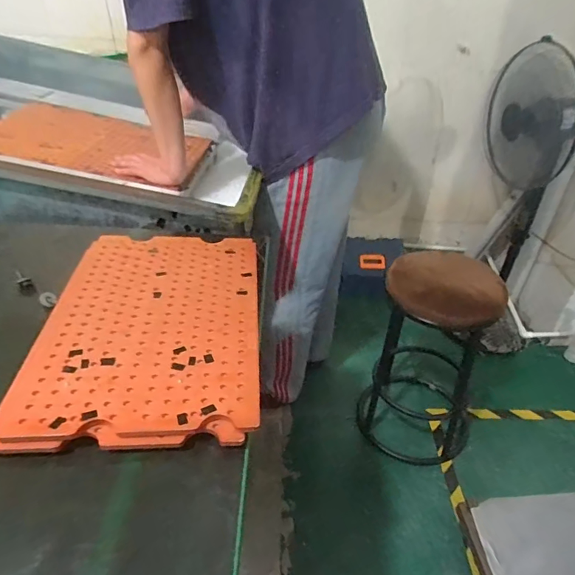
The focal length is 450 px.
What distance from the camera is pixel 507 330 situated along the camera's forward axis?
58.63 inches

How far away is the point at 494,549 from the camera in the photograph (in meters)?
0.891

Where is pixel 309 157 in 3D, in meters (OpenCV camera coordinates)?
(0.049, -0.262, 0.967)

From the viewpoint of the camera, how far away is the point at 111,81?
1.479m

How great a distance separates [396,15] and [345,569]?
1594mm

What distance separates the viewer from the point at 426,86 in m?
1.544

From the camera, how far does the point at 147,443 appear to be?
441 mm

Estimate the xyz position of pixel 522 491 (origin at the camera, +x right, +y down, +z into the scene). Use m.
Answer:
(0.637, 0.555, 1.128)

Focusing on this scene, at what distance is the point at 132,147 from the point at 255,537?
101.2 cm

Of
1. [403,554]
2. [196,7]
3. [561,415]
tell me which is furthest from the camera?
[561,415]

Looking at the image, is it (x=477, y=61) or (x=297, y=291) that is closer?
(x=297, y=291)

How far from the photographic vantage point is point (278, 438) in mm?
1285

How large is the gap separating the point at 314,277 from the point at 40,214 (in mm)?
597

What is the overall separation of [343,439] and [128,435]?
0.986 m

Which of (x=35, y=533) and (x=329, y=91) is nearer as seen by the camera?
(x=35, y=533)

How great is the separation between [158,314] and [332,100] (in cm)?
56.7

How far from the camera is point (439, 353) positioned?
1395 mm

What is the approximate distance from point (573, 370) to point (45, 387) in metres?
1.526

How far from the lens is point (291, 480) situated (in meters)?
1.199

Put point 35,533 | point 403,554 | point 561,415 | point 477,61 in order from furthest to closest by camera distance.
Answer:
point 477,61 → point 561,415 → point 403,554 → point 35,533

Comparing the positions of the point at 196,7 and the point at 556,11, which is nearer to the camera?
the point at 196,7

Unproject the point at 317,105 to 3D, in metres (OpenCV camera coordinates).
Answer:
(0.060, -0.344, 0.912)

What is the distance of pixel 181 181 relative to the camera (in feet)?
3.574
